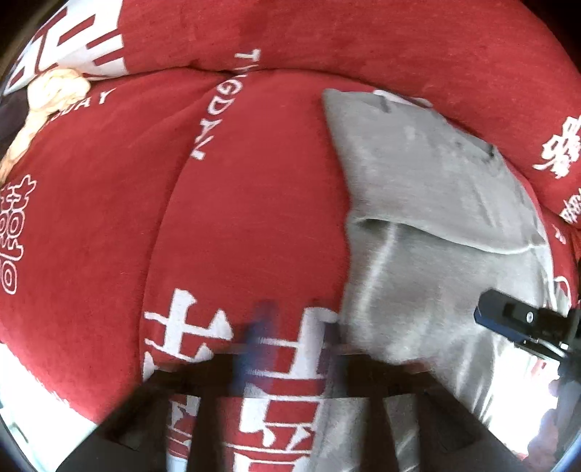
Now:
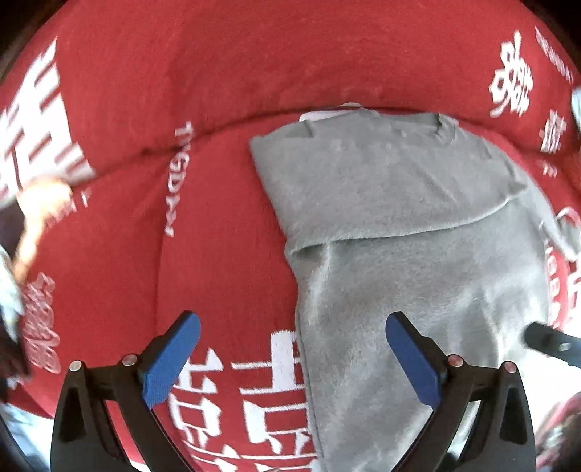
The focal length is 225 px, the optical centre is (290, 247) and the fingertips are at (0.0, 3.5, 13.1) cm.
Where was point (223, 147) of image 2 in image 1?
[288, 88]
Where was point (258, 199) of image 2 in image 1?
[322, 152]
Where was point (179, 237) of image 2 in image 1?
[209, 164]
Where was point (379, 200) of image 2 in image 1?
[441, 200]
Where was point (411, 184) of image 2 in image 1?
[466, 198]
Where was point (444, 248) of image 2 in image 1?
[479, 269]
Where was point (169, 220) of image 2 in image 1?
[200, 142]
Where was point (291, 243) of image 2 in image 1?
[363, 210]
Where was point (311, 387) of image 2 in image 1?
[335, 379]
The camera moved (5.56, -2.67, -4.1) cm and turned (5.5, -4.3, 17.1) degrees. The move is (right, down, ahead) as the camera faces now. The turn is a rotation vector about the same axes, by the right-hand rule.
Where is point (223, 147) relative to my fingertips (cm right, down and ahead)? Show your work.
Match in image 1: (288, 88)
Lens distortion: large, but it has little effect on this depth
With the camera's turn undone = (288, 88) rotated by (-5.5, 4.3, -17.1) degrees = (264, 123)
Shift in x = 264 − 223 = 41 px
Pixels from centre = 264 − 290 = -26 px
Depth = (focal length × move right − pixels from centre × move ahead) / shift = (225 × 5.56 − (-26) × (-4.1)) / 41 = (1251 − 106.6) / 41 = 1144.4 / 41 = 27.9 cm
Right of the camera ≈ -9.1 cm
Down from the camera ≈ -13.6 cm
Offset = (right, down, depth) − fingertips = (-9.1, -13.6, 27.9) − (0.0, 3.5, 13.1) = (-9.1, -17.1, 14.8) cm
Between the fingers? no
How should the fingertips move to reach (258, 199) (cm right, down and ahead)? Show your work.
Match in image 1: (322, 152)
Lens distortion: small
With the camera's turn undone = (322, 152) rotated by (-5.5, 4.3, -17.1) degrees = (312, 168)
Shift in x = 312 − 258 = 54 px
Pixels from centre = 312 − 290 = 22 px
Depth = (focal length × move right − pixels from centre × move ahead) / shift = (225 × 5.56 − 22 × (-4.1)) / 54 = (1251 − (-90.2)) / 54 = 1341.2 / 54 = 24.8 cm
Right of the camera = (x − centre x) × depth / focal length = (258 − 290) × 24.8 / 225 = -3.5 cm
Down from the camera = (y − centre y) × depth / focal length = (199 − 247) × 24.8 / 225 = -5.3 cm
Offset = (right, down, depth) − fingertips = (-3.5, -5.3, 24.8) − (0.0, 3.5, 13.1) = (-3.5, -8.8, 11.7) cm
Between the fingers? no
